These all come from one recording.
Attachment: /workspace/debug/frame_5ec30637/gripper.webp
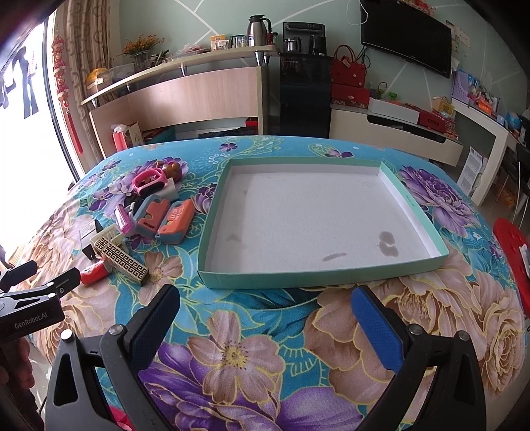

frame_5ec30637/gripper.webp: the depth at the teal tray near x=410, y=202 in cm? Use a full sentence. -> Seen from the camera, the teal tray near x=410, y=202 lies at a depth of 25.3 cm.
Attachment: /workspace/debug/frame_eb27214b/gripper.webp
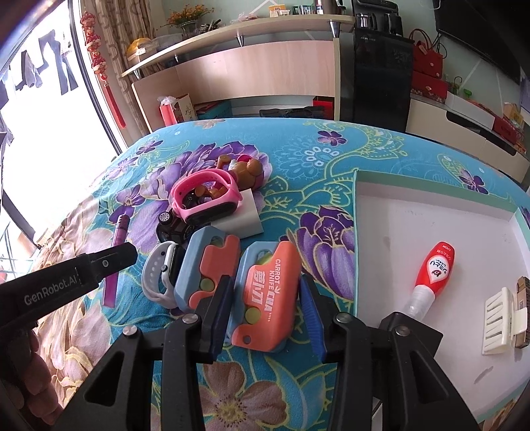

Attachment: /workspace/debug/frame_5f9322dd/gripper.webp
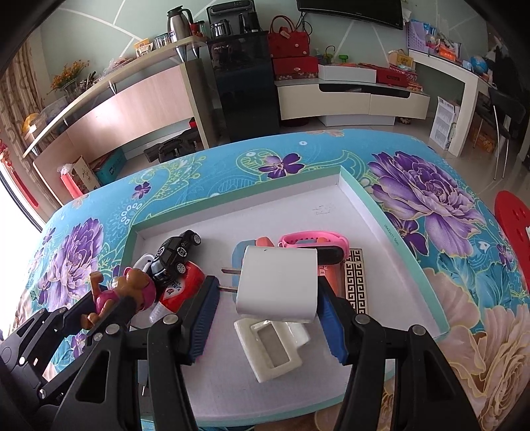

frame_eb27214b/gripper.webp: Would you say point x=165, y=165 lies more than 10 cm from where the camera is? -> Yes
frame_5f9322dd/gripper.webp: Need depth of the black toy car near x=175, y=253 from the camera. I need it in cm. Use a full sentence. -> The depth of the black toy car near x=175, y=253 is 18.4 cm.
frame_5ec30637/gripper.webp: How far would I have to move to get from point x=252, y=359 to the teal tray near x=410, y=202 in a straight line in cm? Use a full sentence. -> Between point x=252, y=359 and the teal tray near x=410, y=202, the distance is 30.2 cm.
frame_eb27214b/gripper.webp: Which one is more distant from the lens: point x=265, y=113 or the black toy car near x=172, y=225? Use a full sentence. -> In terms of distance to the camera, between point x=265, y=113 and the black toy car near x=172, y=225 the larger belongs to point x=265, y=113.
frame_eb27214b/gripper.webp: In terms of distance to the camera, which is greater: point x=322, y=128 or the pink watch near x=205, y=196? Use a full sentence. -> When point x=322, y=128 and the pink watch near x=205, y=196 are compared by camera distance, the farther is point x=322, y=128.
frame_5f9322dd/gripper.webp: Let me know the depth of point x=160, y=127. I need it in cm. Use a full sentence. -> The depth of point x=160, y=127 is 117.3 cm.
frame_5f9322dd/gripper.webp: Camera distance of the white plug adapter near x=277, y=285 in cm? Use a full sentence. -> The white plug adapter near x=277, y=285 lies at roughly 10.2 cm from the camera.
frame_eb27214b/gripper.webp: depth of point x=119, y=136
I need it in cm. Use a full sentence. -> The distance from the camera to point x=119, y=136 is 108.8 cm.
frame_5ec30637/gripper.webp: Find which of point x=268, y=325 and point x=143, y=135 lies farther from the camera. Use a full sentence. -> Looking at point x=268, y=325 and point x=143, y=135, the one further back is point x=143, y=135.
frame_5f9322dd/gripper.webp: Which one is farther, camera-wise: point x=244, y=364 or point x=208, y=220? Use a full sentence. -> Between point x=244, y=364 and point x=208, y=220, the object deeper in the scene is point x=208, y=220.
